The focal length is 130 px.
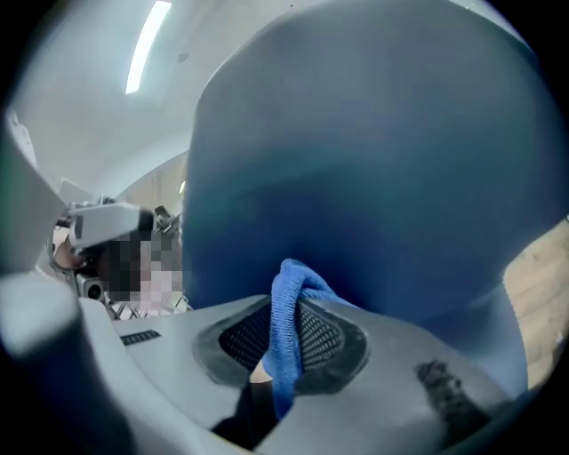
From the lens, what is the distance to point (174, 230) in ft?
3.422

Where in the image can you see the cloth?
(287, 334)
